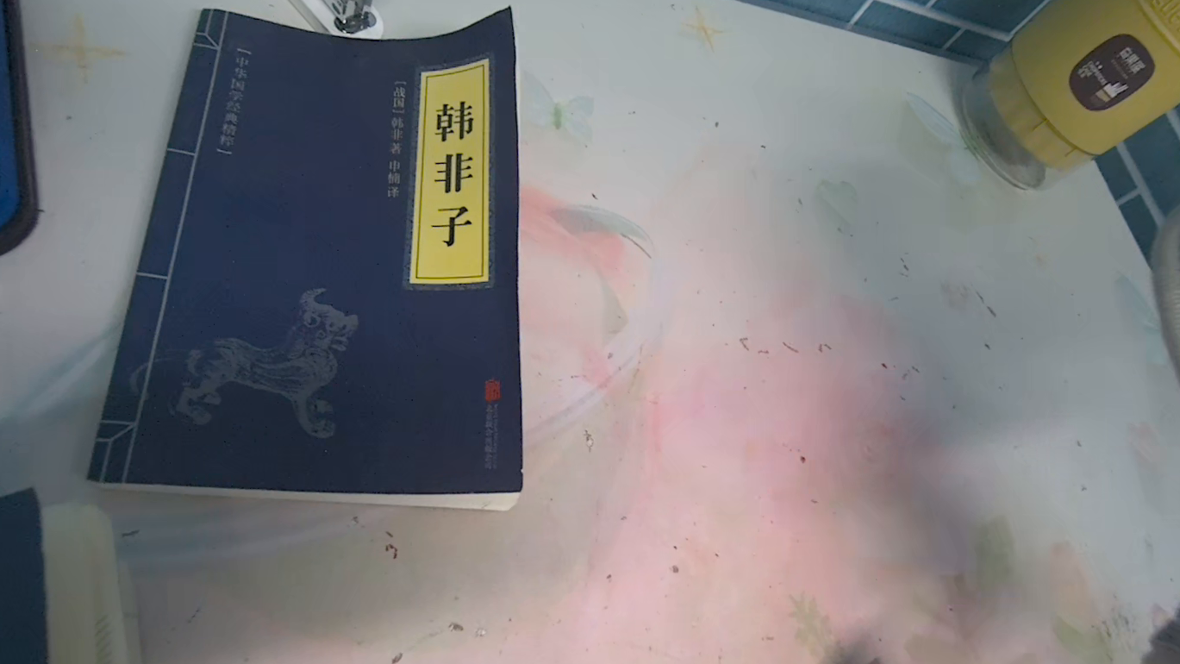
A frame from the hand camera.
**Question:** So which one is bigger in real life, the yellow title label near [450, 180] or the book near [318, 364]?
**Answer:** The book

**Question:** Image question: is the yellow title label up or down from the book?
**Answer:** Up

**Question:** Determine whether the book must move left or right to become horizontally centred in the image.
**Answer:** Right

